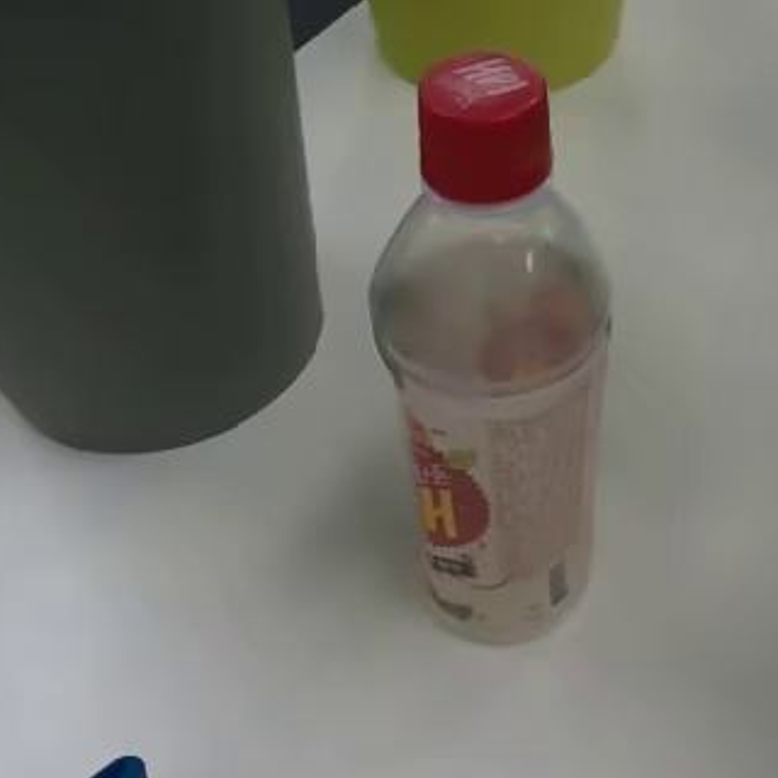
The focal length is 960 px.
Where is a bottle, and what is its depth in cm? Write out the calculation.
Position in the image: (492, 319)
Opposite edges: (389, 369), (608, 323)
Span in pixels = √((608 − 389)² + (369 − 323)²) = 224 px
Real span ≈ 6.2 cm
Distance from the camera = focal length × real span ÷ span in pixels = 960 × 6.2 ÷ 224 = 26.6 cm
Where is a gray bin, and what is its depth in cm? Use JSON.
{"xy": [120, 195], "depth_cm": 31.9}
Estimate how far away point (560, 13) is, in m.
0.541
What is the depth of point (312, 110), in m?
0.577
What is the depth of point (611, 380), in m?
0.442
